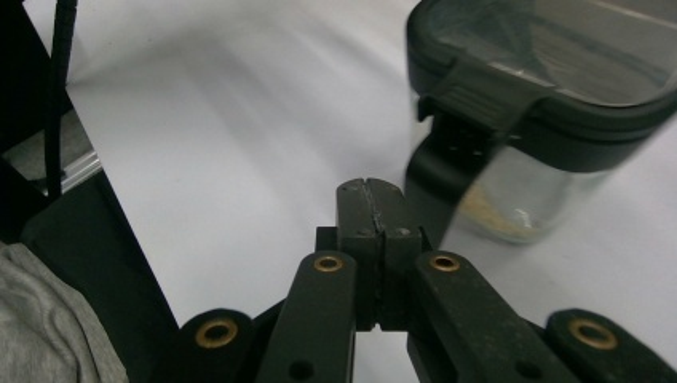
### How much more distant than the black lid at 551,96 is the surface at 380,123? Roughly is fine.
About 10 cm

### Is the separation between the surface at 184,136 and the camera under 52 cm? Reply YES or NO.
YES

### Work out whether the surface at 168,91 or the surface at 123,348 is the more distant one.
The surface at 168,91

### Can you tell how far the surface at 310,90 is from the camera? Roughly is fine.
About 22 cm

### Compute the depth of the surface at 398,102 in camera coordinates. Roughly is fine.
About 20 cm

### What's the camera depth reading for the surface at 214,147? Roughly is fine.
About 22 cm

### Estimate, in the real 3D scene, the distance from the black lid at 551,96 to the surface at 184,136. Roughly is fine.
About 21 cm

